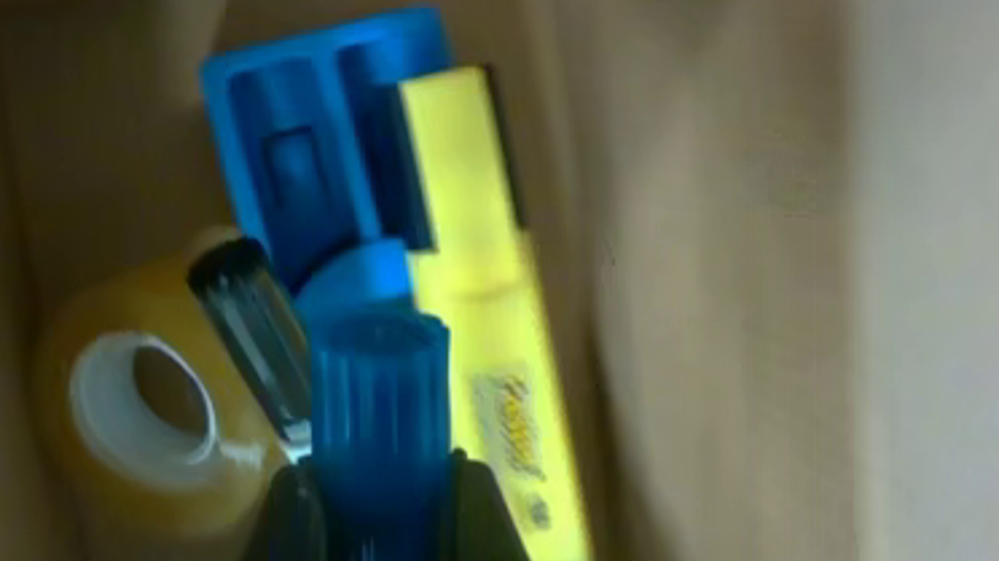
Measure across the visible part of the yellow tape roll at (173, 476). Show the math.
Real span ≈ 5.8 cm
Edge pixels: (88, 291), (207, 532)
Apparent span = √((207 − 88)² + (532 − 291)²) = 269 px
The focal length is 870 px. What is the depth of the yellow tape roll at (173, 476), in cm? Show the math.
Depth = focal length × real span / apparent span = 870 × 5.8 / 269 = 18.8 cm
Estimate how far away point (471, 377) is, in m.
0.178
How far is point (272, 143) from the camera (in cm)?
18.9
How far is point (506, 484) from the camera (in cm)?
18.0
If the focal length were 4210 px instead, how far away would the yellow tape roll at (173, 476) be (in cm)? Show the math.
Depth = focal length × real span / apparent span = 4210 × 5.8 / 269 = 90.8 cm
